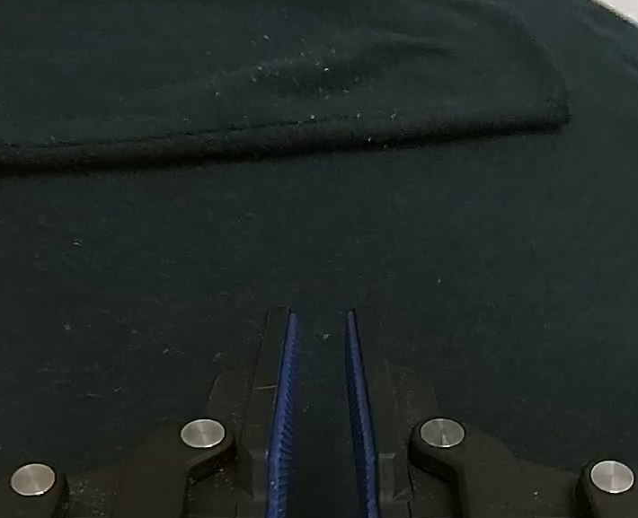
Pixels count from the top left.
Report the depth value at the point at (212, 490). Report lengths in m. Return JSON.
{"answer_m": 0.077}
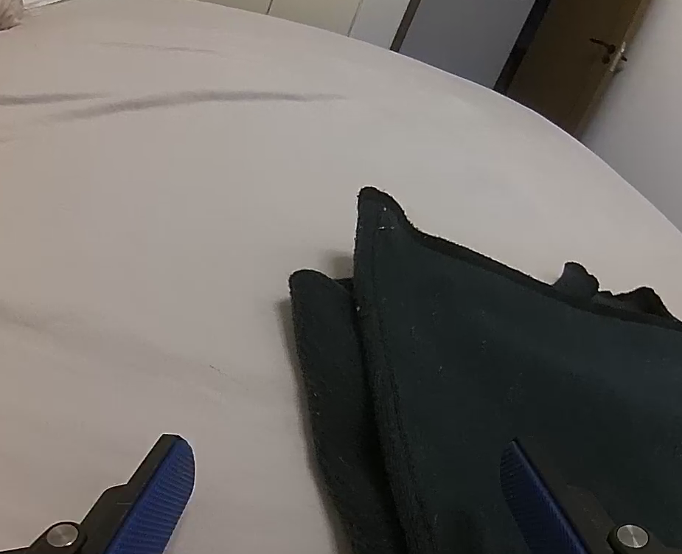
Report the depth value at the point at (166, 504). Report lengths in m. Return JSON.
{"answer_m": 0.093}
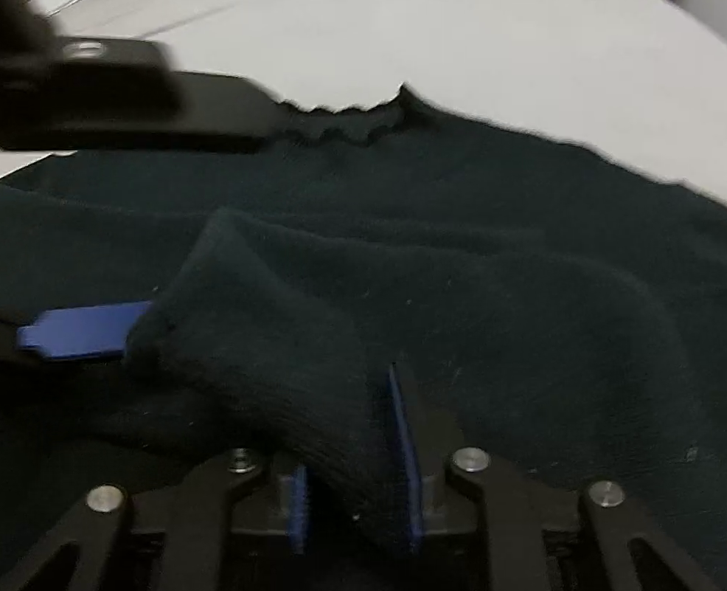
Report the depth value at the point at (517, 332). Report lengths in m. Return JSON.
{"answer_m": 0.166}
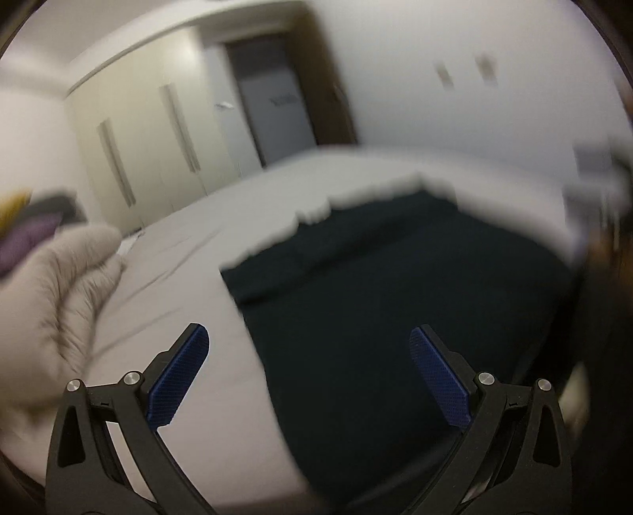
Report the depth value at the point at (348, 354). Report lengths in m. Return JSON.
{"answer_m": 0.336}
